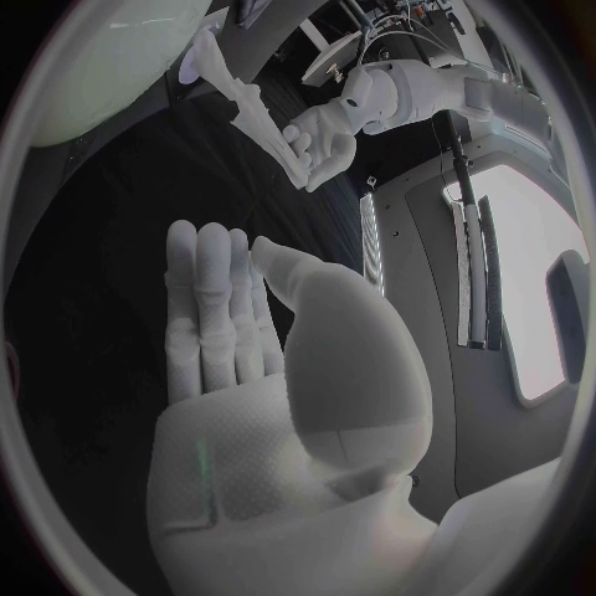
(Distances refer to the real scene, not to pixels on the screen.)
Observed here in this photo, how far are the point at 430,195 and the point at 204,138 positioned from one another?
229.3cm

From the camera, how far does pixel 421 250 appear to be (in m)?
1.332

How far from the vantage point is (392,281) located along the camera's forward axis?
4.708ft

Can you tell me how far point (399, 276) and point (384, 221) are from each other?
74.8 centimetres

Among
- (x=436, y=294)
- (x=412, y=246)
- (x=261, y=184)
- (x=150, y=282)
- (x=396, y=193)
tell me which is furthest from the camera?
(x=396, y=193)

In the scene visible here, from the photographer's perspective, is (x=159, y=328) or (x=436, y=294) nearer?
(x=159, y=328)

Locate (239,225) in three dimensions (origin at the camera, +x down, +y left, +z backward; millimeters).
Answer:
(-246, 231, -667)

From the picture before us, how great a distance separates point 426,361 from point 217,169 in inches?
62.06

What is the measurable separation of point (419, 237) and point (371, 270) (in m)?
0.591

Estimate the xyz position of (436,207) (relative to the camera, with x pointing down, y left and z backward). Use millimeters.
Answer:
(-802, -1607, -1364)

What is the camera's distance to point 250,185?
74.7cm

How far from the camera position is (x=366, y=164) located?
6.669ft

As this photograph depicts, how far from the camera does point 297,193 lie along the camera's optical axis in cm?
106.1

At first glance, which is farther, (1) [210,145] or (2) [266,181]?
(2) [266,181]

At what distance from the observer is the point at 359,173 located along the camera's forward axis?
2.140 metres

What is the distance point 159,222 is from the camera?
413 millimetres

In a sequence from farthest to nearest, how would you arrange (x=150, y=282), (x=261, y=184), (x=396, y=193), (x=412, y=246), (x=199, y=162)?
(x=396, y=193) > (x=412, y=246) > (x=261, y=184) > (x=199, y=162) > (x=150, y=282)

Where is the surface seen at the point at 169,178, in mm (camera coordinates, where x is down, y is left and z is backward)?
(-342, 443, -442)

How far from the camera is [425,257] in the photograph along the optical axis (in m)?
1.276

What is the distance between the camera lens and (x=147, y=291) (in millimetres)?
371

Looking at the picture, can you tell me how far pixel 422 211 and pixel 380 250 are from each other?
658mm

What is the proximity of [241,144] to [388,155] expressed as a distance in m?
2.229

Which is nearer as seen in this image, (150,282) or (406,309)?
(150,282)
